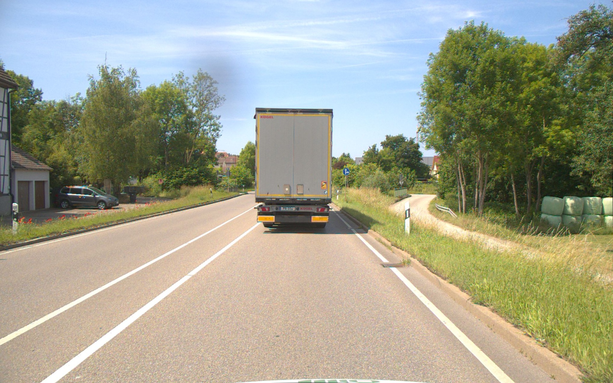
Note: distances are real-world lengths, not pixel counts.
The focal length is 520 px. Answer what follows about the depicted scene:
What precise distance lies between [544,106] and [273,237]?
29.5 metres

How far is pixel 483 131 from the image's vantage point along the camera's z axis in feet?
108

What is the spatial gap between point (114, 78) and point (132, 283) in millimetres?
46821

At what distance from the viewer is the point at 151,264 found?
33.5ft

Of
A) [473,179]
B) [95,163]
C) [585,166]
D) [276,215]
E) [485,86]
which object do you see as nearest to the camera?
[276,215]

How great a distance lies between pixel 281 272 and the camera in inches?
369

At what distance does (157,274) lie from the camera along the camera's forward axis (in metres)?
9.03

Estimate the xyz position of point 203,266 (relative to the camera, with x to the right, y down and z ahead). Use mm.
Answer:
(-2097, 1457, 10036)

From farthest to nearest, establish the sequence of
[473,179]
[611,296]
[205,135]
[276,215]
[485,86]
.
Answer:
[205,135]
[473,179]
[485,86]
[276,215]
[611,296]

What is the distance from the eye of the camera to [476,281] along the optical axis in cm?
711

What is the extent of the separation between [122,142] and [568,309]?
1946 inches

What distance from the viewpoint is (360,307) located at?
680 centimetres

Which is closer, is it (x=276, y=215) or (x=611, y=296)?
(x=611, y=296)

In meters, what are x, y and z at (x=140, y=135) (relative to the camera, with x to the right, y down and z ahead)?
(-16.61, -4.87, 50.04)

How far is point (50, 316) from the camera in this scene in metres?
6.15

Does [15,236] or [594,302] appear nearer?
[594,302]

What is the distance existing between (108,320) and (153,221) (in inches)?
709

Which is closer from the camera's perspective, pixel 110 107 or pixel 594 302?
pixel 594 302

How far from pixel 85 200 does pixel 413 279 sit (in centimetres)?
3806

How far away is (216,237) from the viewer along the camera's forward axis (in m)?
15.9

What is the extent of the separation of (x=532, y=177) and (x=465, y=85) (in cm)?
1919

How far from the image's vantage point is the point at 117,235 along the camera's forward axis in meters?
16.5

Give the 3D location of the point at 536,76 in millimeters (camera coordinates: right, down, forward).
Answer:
(16747, -7907, 38334)
